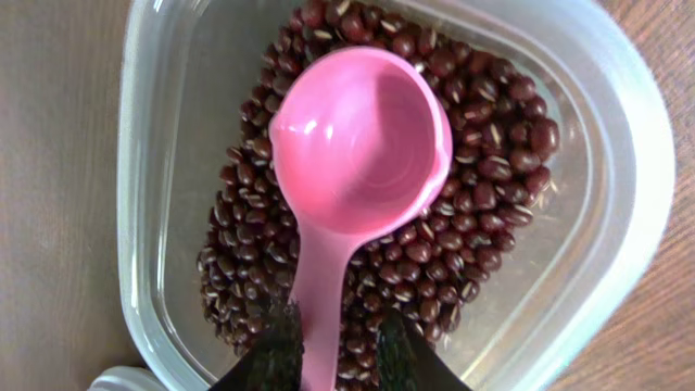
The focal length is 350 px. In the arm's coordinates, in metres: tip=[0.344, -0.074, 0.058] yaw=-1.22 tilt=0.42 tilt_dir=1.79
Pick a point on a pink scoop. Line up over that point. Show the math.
Pink scoop: at (361, 134)
Where the gripper would land: (372, 280)
Gap right in the image: about -0.007 m
Gap up in the image: about 0.046 m
Image right, in the arm's axes = (cos(yaw), sin(yaw)) = (cos(-1.22), sin(-1.22)) = (0.344, -0.939)
Image up, in the arm's axes = (-sin(yaw), cos(yaw)) = (0.939, 0.344)
Move = gap right * image right + gap up * image up = -0.007 * (0.344, -0.939) + 0.046 * (0.939, 0.344) = (0.041, 0.022) m
Target = tip + move = (0.344, -0.074) + (0.041, 0.022) = (0.385, -0.052) m
Length of the move = sqrt(0.041^2 + 0.022^2) = 0.047 m
Lined up before the move (within 0.02 m)? 0.047 >= 0.02, so no
